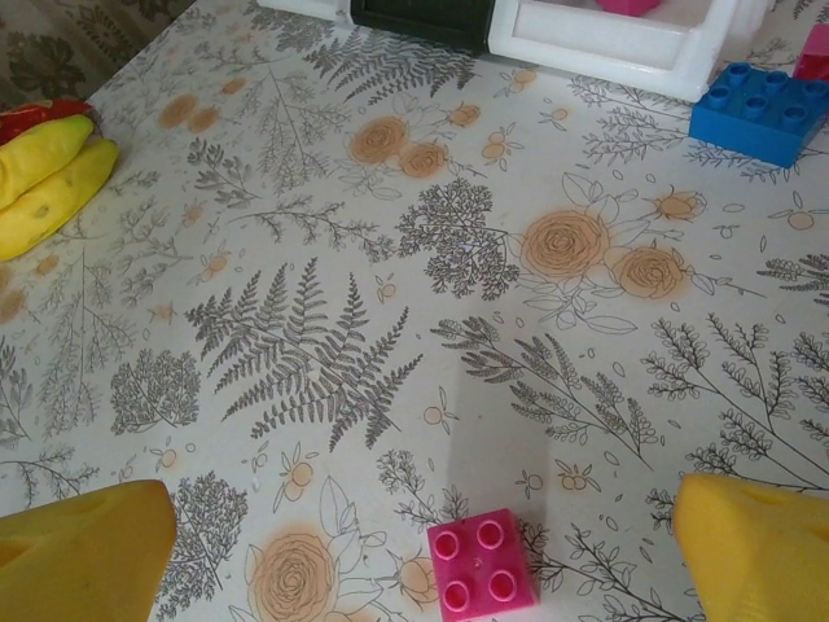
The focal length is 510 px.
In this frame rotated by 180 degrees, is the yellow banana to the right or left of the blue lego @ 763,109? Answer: Right.
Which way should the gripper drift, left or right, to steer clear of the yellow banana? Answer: Right.
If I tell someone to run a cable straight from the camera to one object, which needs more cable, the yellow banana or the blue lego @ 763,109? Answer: The yellow banana.
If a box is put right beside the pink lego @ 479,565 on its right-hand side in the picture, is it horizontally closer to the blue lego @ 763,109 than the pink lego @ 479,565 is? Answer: Yes.
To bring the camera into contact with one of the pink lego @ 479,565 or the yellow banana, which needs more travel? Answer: The yellow banana.
